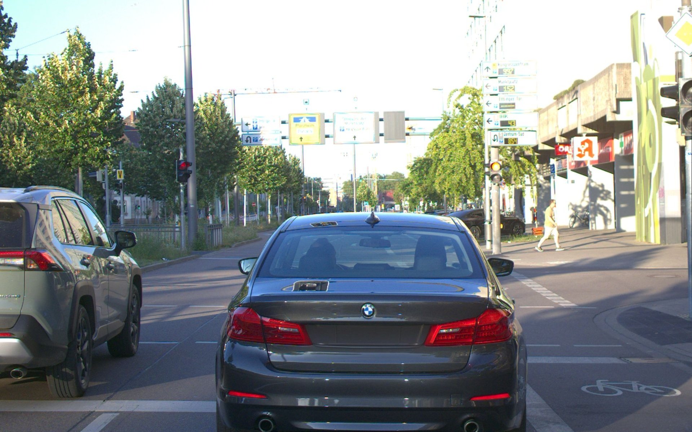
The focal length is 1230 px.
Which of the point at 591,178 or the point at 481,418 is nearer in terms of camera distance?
the point at 481,418

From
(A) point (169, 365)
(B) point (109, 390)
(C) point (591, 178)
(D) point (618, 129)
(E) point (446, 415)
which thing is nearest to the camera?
(E) point (446, 415)

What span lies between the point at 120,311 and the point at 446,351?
5.22 metres

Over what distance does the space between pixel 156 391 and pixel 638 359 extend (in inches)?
201

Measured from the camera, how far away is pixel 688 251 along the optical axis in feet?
114

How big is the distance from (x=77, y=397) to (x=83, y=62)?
2588cm

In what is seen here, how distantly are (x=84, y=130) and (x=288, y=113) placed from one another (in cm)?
4134

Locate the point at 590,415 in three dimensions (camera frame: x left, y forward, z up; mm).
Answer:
(-1798, 9000, -1479)

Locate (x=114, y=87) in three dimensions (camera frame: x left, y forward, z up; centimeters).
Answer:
(635, 3421, 342)

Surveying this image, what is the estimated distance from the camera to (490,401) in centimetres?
643

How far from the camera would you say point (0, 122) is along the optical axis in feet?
84.7

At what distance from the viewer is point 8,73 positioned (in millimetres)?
25236

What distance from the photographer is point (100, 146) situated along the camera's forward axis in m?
34.4

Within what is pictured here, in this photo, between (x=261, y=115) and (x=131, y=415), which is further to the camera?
(x=261, y=115)

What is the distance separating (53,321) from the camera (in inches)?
347

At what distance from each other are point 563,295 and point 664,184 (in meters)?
23.2

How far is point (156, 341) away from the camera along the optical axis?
13.7 meters

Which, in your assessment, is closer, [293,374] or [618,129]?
[293,374]

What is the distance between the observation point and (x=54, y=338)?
8878 millimetres

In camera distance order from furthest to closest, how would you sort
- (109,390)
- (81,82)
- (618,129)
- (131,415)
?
1. (618,129)
2. (81,82)
3. (109,390)
4. (131,415)

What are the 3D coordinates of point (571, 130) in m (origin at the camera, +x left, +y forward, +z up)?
(-11.30, 61.39, 4.01)

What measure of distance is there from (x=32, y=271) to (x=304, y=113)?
6648 cm

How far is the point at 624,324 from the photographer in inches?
624
